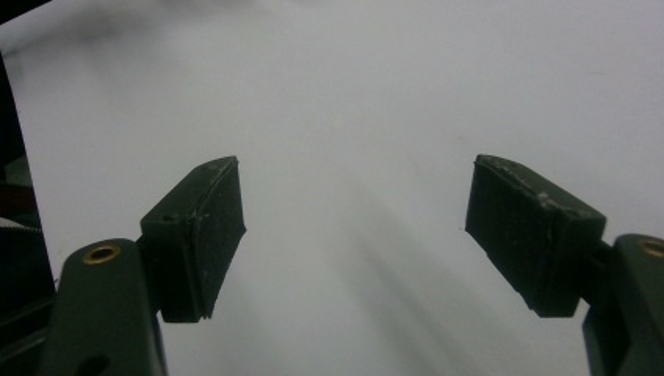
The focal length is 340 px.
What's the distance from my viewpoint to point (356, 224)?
I'd estimate 7.1 inches.
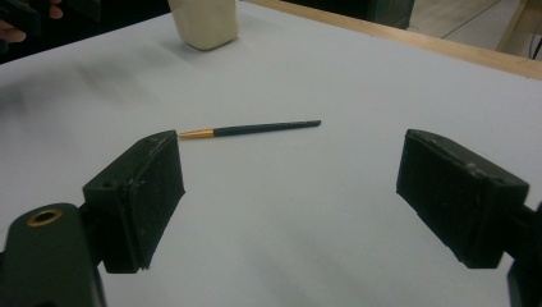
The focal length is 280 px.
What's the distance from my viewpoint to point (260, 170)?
I'd estimate 9.7 inches.
